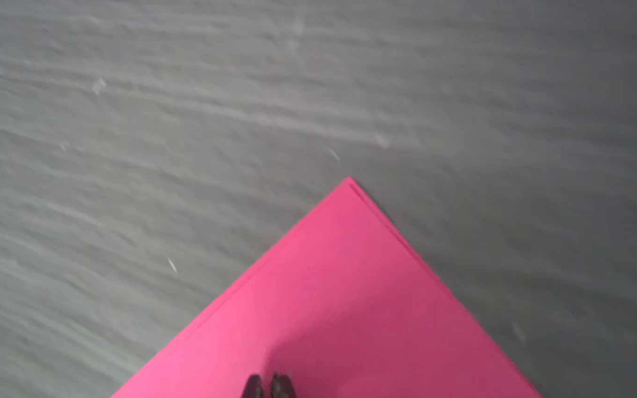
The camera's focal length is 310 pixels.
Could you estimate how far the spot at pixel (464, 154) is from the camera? 9.5 cm
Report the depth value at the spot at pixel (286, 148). 10.3 cm
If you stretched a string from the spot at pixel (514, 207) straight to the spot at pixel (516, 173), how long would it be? 0.9 cm
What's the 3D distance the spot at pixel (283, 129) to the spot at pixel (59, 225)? 9.8 cm
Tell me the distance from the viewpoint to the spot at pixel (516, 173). 9.3 cm
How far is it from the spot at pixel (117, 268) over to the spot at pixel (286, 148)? 7.5 cm
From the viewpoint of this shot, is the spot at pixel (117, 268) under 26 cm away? Yes
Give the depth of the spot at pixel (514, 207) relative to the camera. 9.2 cm
